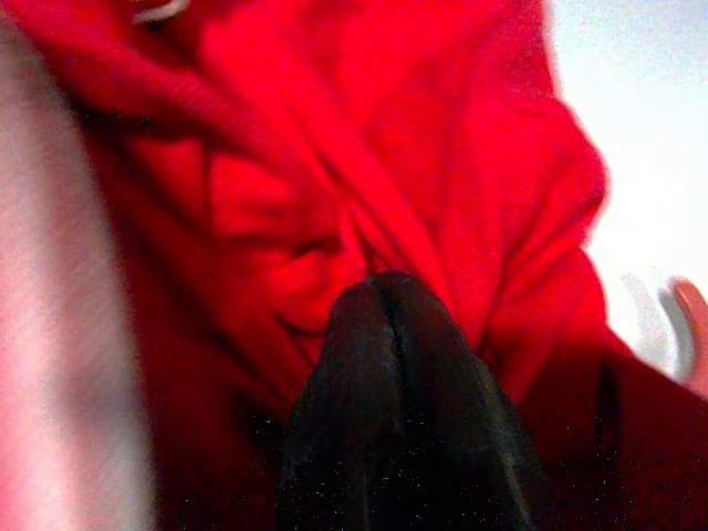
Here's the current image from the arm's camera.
The distance from the camera to point (333, 314) is 81 millimetres.
The image puts point (322, 295) at a depth of 91 millimetres.
The direct distance between point (460, 399) and point (333, 314) works out to 29 millimetres.
Looking through the camera, point (360, 387) is about 63 millimetres away.
The range from the camera to point (460, 399) is 62 millimetres.
From point (361, 346) to point (322, 295) it is 24 millimetres.
Relative to the camera, point (361, 346) sits at a depth of 69 millimetres.
The estimated depth of point (334, 321) from the camera is 78 millimetres.
